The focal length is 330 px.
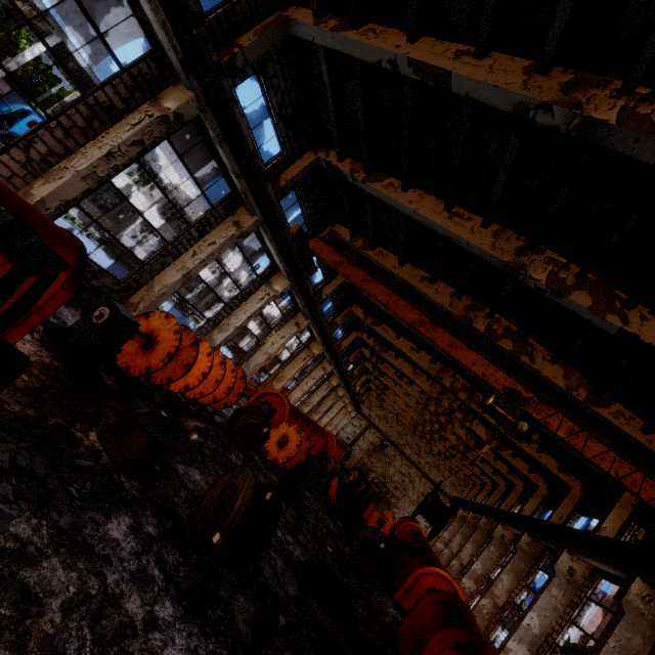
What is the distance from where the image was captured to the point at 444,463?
144ft

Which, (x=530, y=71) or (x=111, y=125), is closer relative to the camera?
(x=530, y=71)

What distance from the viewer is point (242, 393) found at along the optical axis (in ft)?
41.7

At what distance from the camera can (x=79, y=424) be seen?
19.5 feet

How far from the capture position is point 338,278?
2112 cm

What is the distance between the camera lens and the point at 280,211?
42.2 feet

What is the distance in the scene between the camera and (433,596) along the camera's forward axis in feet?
35.2

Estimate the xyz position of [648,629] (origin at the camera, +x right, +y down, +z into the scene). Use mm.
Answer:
(9016, 8499, 9203)

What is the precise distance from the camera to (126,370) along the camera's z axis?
875cm

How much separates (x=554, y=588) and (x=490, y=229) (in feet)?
47.4

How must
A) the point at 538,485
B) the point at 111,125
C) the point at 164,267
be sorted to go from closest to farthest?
the point at 111,125, the point at 164,267, the point at 538,485

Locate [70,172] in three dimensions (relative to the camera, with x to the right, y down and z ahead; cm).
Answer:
(-615, -370, 782)

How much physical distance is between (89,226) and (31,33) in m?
15.3

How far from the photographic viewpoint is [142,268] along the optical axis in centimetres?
1135

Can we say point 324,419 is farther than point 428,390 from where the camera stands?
Yes

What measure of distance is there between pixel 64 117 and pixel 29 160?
1307mm

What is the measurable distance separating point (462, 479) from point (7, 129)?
54.9 metres

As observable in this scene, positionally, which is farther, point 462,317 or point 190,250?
point 462,317

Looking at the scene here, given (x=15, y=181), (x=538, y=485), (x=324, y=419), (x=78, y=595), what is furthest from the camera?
(x=324, y=419)

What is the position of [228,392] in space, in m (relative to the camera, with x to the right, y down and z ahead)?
(-3.57, 2.35, 11.85)

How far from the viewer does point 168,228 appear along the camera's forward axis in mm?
32188

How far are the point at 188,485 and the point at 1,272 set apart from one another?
532 cm

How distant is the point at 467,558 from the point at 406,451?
20.5 m
